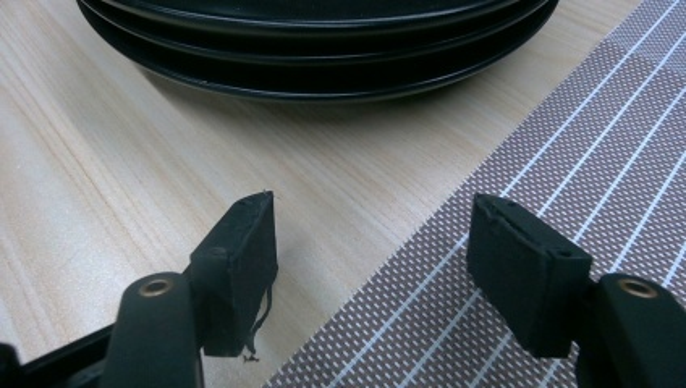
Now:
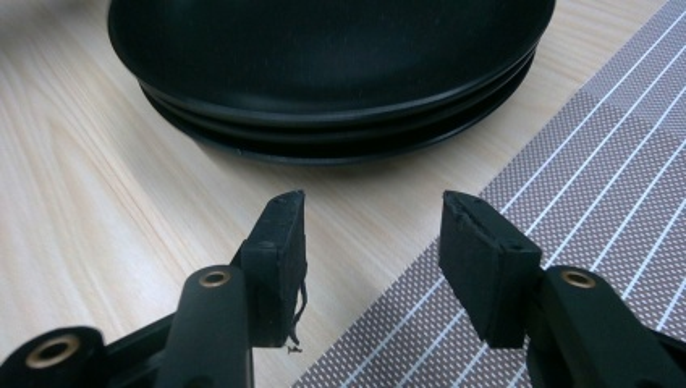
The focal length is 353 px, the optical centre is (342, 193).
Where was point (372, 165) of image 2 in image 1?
[370, 115]
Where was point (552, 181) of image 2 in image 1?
[580, 137]
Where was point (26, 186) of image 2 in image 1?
out of view
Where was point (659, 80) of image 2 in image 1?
out of view
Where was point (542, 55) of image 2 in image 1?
[559, 4]
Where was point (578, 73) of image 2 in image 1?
[600, 25]
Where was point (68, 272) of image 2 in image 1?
out of view
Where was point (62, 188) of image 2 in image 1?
out of view
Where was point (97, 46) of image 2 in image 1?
out of view
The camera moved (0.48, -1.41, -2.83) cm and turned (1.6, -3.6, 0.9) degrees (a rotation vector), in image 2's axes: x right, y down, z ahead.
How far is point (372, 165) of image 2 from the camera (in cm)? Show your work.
In image 1: (370, 115)
Lens distortion: small
With the camera's turn undone = (370, 115) rotated by (-1.6, 3.6, -0.9) degrees = (391, 124)
Shift in y = 124 − 165 = -41 px
Pixels from centre = 124 − 193 = -69 px
Depth = (focal length × move down − pixels from centre × move ahead) ÷ shift = (353 × (-1.41) − (-69) × (-2.83)) ÷ (-41) = (-497.73 − 195.27) ÷ (-41) = -693 ÷ (-41) = 16.9 cm
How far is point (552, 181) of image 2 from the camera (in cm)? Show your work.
In image 1: (580, 137)
Lens distortion: small
With the camera's turn undone = (580, 137) rotated by (-1.6, 3.6, -0.9) degrees = (612, 141)
Shift in x = 612 − 552 = 60 px
Pixels from centre = 612 − 342 = 270 px
Depth = (focal length × move right − pixels from centre × move ahead) ÷ shift = (353 × 0.48 − 270 × (-2.83)) ÷ 60 = (169.44 − (-764.1)) ÷ 60 = 933.54 ÷ 60 = 15.6 cm
